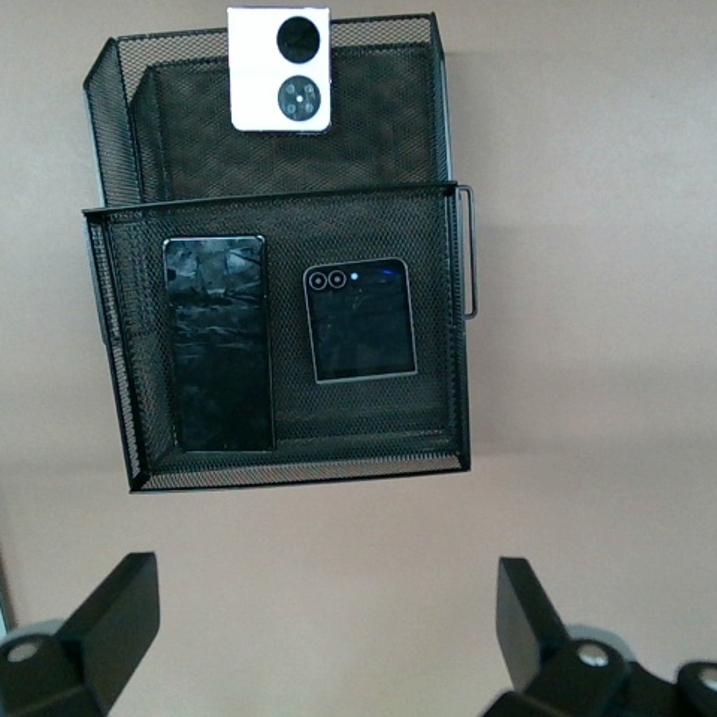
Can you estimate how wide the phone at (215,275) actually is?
69 millimeters
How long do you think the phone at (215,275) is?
155 millimeters
